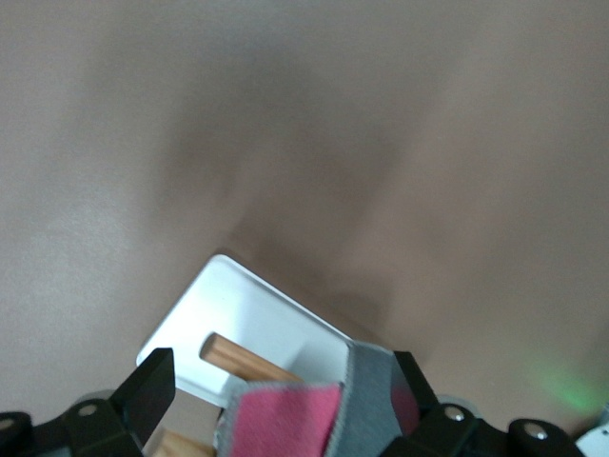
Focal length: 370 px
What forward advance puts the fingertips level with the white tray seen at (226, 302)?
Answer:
~121 millimetres
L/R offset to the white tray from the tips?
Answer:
left by 52 millimetres
